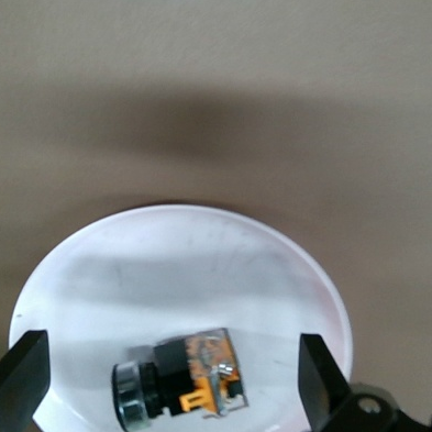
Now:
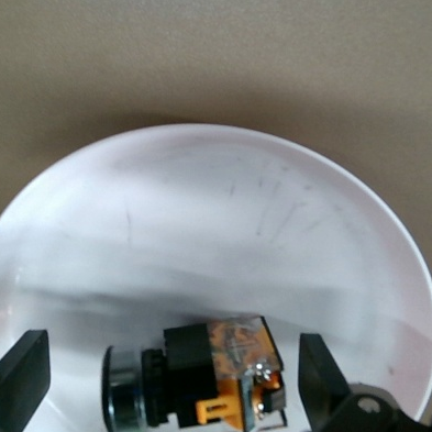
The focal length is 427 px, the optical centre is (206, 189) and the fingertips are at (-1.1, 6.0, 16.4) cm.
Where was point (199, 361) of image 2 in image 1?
[180, 367]
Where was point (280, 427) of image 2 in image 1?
[243, 407]
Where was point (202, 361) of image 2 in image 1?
[182, 367]
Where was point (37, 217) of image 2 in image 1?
[51, 277]
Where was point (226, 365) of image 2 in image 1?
[199, 368]
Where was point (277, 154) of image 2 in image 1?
[219, 216]
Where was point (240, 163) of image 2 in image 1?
[193, 222]
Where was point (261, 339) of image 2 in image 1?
[223, 345]
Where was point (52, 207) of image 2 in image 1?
[61, 269]
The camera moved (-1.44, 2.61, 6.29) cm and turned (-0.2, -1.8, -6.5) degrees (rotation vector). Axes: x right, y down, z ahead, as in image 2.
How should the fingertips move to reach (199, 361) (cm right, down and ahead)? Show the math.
In image 1: (180, 367)
Lens distortion: small
Without the rotation = (180, 367) rotated by (0.2, 1.8, 6.5) degrees = (174, 362)
Parallax in x = 174 - 199 = -25 px
Pixels from centre = 174 - 206 = -32 px
Depth = (focal length × move right - pixels from centre × move ahead) / parallax = (427 × (-1.44) - (-32) × 6.29) / (-25) = (-614.88 - (-201.28)) / (-25) = -413.6 / (-25) = 16.5 cm
Right of the camera = (x - centre x) × depth / focal length = (199 - 206) × 16.5 / 427 = -0.3 cm
Down from the camera = (y - centre y) × depth / focal length = (361 - 189) × 16.5 / 427 = 6.6 cm
From the fingertips = (right, down, depth) - fingertips = (-0.3, 6.6, 16.5) - (-1.1, 6.0, 16.4) = (0.8, 0.6, 0.1) cm
Would closing now pinch that exact spot? yes
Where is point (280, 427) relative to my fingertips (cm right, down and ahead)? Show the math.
In image 1: (243, 407)
Lens distortion: small
Without the rotation = (243, 407) rotated by (0.2, 1.8, 6.5) degrees = (232, 409)
Parallax in x = 232 - 280 = -48 px
Pixels from centre = 232 - 206 = 26 px
Depth = (focal length × move right - pixels from centre × move ahead) / parallax = (427 × (-1.44) - 26 × 6.29) / (-48) = (-614.88 - 163.54) / (-48) = -778.42 / (-48) = 16.2 cm
Right of the camera = (x - centre x) × depth / focal length = (280 - 206) × 16.2 / 427 = 2.8 cm
Down from the camera = (y - centre y) × depth / focal length = (427 - 189) × 16.2 / 427 = 9.0 cm
From the fingertips = (right, down, depth) - fingertips = (2.8, 9.0, 16.2) - (-1.1, 6.0, 16.4) = (3.9, 3.0, -0.2) cm
Would closing now pinch that exact spot? no
